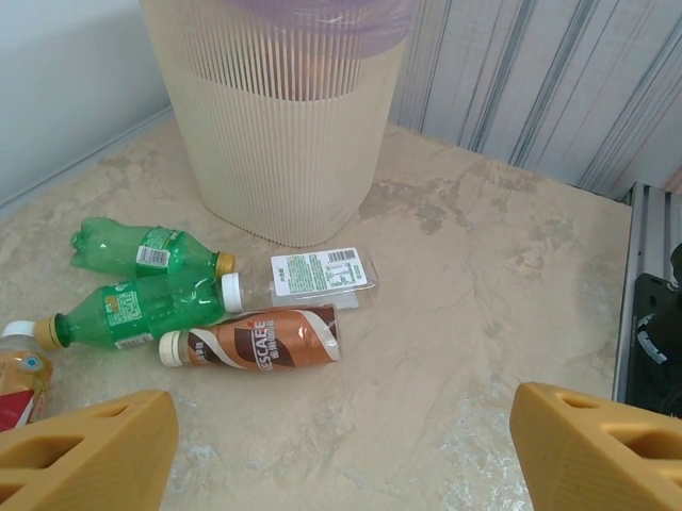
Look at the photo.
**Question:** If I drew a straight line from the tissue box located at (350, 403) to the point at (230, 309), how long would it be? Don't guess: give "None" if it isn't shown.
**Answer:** None

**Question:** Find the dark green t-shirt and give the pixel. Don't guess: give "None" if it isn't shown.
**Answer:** None

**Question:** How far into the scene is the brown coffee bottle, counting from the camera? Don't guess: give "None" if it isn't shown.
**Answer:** 0.360 m

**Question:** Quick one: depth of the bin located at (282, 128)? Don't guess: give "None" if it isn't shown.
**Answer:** 0.366 m

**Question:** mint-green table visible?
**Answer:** nope

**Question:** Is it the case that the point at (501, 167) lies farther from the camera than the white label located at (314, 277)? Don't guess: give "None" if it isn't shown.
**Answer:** yep

